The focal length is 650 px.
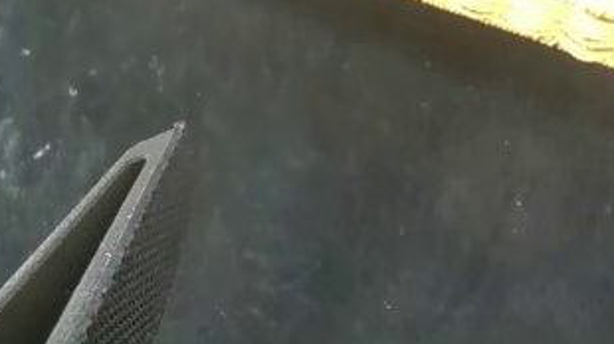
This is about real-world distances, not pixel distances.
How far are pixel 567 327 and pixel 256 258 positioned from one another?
0.489 ft

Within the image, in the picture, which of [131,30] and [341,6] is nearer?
[341,6]

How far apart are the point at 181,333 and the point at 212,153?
0.091 m

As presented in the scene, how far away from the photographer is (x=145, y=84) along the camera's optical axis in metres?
0.348

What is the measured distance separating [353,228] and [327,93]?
67 millimetres

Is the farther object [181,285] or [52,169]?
[52,169]

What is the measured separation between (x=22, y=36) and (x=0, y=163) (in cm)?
7.1

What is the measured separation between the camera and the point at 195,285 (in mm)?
326

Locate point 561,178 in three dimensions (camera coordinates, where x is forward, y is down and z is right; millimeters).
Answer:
(282, 3, 116)

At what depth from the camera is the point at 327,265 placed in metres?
0.307

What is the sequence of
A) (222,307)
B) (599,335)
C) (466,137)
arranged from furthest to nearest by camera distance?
(222,307) > (466,137) > (599,335)

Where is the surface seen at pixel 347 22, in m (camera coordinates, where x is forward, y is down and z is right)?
(0.321, -0.074, 0.021)

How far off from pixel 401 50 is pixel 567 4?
0.093m

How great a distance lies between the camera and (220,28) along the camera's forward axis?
1.115 feet

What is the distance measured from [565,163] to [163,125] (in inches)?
7.90

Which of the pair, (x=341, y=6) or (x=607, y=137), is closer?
(x=607, y=137)

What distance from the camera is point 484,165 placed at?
0.292 m

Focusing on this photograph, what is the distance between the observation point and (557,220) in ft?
0.918

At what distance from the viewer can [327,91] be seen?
319 mm

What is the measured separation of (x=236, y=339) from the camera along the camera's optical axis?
12.44 inches

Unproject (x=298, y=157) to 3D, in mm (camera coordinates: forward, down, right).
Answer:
(319, -7, -3)

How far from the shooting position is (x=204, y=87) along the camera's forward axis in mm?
338

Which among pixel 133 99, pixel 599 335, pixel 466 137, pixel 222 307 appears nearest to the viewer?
pixel 599 335
